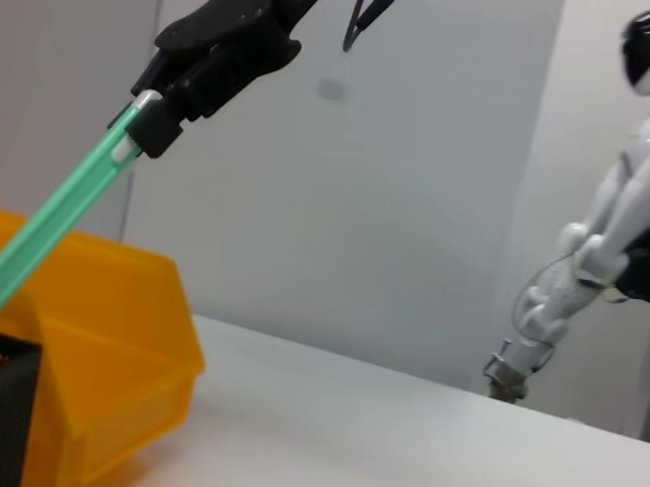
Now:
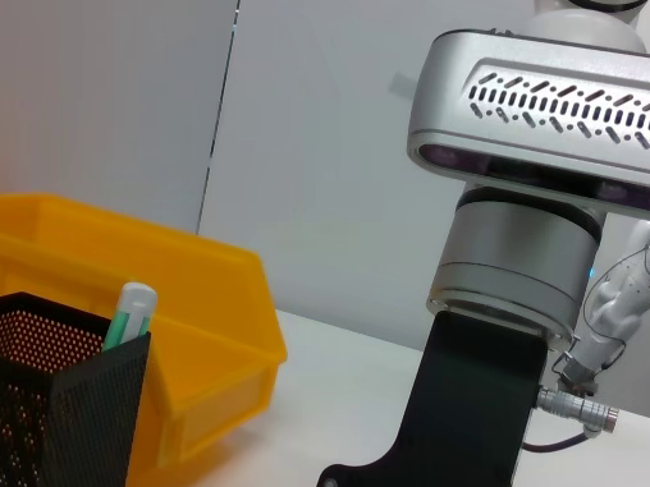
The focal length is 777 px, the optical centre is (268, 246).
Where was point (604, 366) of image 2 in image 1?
[534, 369]
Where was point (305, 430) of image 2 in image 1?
[225, 443]
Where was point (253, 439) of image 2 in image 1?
[170, 454]
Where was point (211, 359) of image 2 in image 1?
[125, 371]
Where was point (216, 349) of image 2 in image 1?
[130, 361]
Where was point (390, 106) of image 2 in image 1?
[318, 109]
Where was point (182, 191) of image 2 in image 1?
[104, 194]
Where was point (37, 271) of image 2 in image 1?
out of view
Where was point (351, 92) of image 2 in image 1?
[278, 95]
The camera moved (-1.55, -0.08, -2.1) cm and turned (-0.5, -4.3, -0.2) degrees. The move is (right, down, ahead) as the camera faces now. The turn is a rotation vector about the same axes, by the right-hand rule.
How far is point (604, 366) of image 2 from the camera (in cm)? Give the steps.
In image 1: (534, 369)
Lens distortion: small
Without the rotation = (534, 369) rotated by (0.5, 4.3, 0.2) degrees = (600, 367)
Parallax in x = 600 - 604 = -4 px, too small to triangulate
Estimated depth ≈ 192.6 cm
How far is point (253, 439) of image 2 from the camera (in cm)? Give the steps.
In image 1: (170, 454)
Lens distortion: small
Without the rotation = (170, 454) rotated by (0.5, 4.3, 0.2) degrees = (228, 445)
Parallax in x = 228 - 253 = -25 px
Pixels from centre = 228 - 268 = -40 px
Depth = (focal length × move right - pixels from centre × move ahead) / parallax = (777 × (-1.55) - (-40) × (-2.1)) / (-25) = (-1204.35 - 84) / (-25) = -1288.35 / (-25) = 51.5 cm
